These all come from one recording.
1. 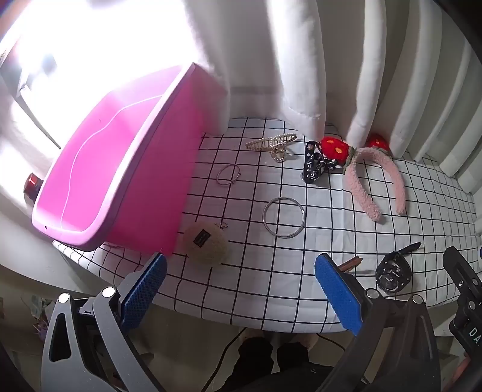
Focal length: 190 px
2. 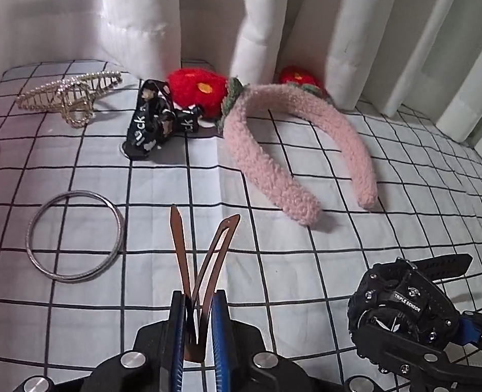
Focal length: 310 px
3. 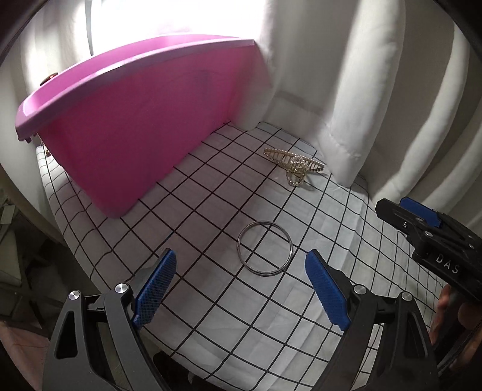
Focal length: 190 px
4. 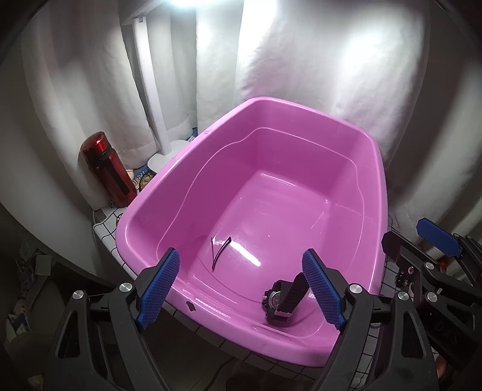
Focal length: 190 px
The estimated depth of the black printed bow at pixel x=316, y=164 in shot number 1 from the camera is 30.8 centimetres.
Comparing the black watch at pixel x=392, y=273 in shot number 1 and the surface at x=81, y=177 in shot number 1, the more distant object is the surface at x=81, y=177 in shot number 1.
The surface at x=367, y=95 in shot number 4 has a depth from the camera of 20.0 centimetres.
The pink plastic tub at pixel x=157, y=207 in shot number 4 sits 19.7 centimetres from the camera.
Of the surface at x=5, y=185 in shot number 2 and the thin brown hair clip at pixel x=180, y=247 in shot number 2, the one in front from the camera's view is the thin brown hair clip at pixel x=180, y=247 in shot number 2.
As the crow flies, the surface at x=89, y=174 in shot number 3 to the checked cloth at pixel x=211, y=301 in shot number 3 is 15.1 centimetres.
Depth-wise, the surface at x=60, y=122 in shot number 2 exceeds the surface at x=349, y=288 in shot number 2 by 3.3 centimetres.
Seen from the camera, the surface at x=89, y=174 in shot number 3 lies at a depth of 11.7 centimetres.
